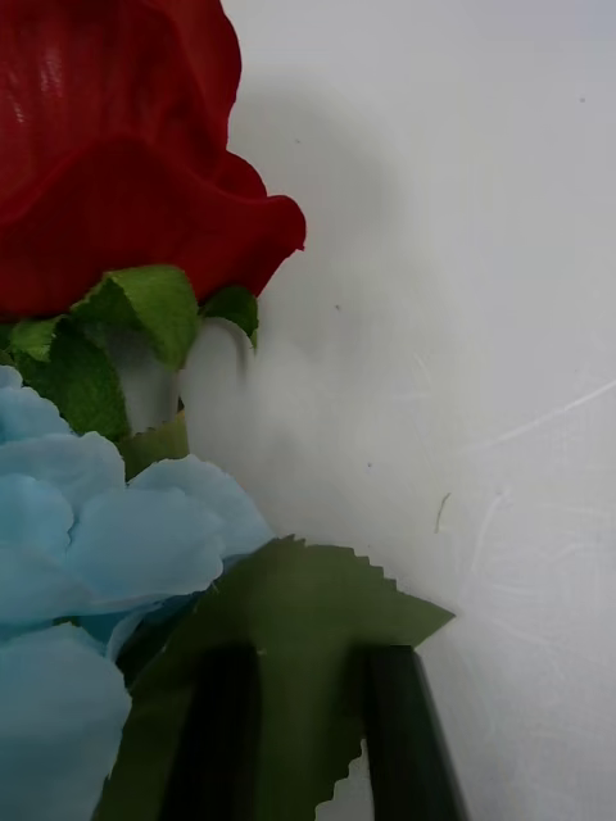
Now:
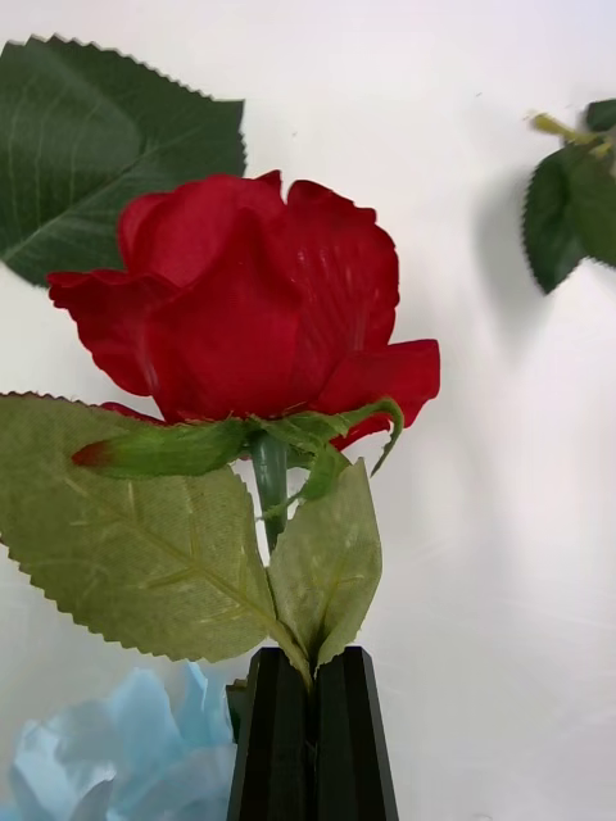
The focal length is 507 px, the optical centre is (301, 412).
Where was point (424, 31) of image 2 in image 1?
out of view
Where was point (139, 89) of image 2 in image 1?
out of view
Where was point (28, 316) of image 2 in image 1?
out of view
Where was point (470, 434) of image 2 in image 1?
out of view
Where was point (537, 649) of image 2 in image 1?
out of view
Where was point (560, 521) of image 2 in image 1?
out of view
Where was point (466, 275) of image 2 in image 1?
out of view
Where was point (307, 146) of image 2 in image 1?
out of view
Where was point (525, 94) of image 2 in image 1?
out of view
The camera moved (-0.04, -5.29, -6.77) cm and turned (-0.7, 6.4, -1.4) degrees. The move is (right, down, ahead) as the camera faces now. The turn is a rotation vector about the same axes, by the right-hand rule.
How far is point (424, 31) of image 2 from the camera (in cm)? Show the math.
In image 1: out of view, so can't triangulate
Depth by eye ≈ 20.1 cm
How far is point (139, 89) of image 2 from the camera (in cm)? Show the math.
In image 1: out of view, so can't triangulate
Depth by eye ≈ 17.2 cm
